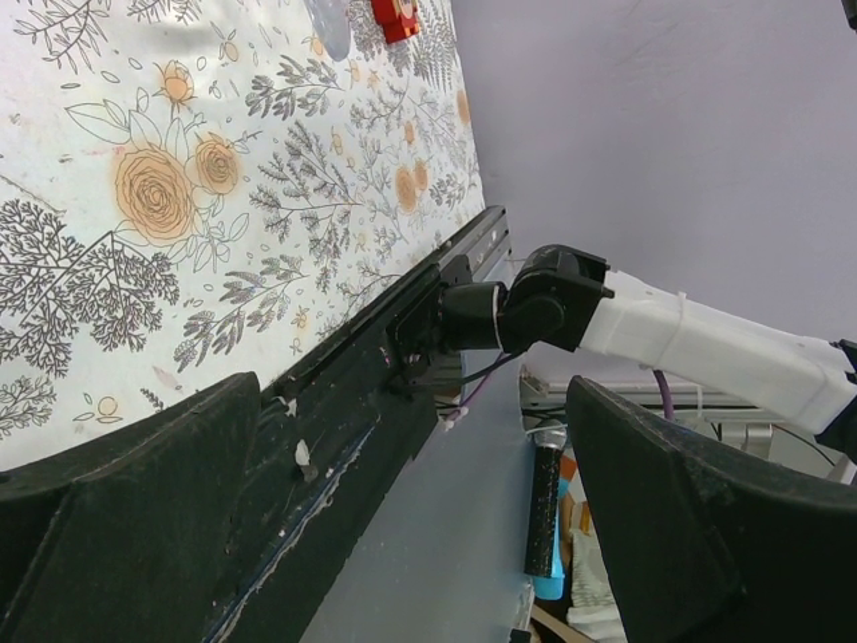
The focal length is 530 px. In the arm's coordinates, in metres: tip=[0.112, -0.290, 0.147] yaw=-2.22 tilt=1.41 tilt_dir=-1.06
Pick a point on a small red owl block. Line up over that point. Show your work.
Small red owl block: pixel (397, 19)
Where the gripper would land: (102, 404)
Offset right in the image ≈ 0.175 m
Offset up in the image ≈ 0.326 m
Image right, in the arm's axes = (cos(yaw), sin(yaw)) = (cos(-2.22), sin(-2.22)) = (-0.605, -0.797)
Image up, in the arm's axes = (-sin(yaw), cos(yaw)) = (0.797, -0.605)
Move = offset right × image right + offset up × image up = 0.175 × (-0.605, -0.797) + 0.326 × (0.797, -0.605) = (0.154, -0.337) m
New position = tip + move = (0.112, -0.290) + (0.154, -0.337) = (0.266, -0.627) m
Length of the move = √(0.154² + (-0.337)²) = 0.371 m
Lined up before the move (within 0.02 m)? 0.371 ≥ 0.02, so no
